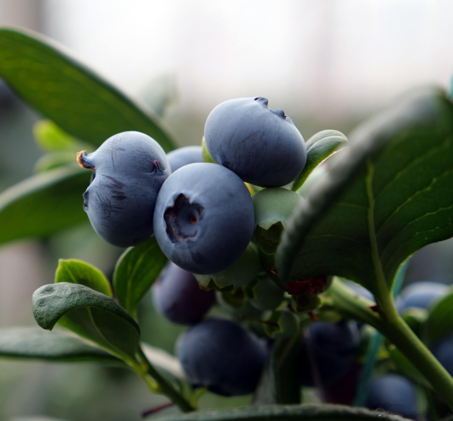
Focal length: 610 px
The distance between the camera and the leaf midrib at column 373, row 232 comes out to 81 millimeters.
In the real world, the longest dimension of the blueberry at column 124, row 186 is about 16 millimeters.
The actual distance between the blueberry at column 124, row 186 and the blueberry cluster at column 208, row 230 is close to 14 millimeters.
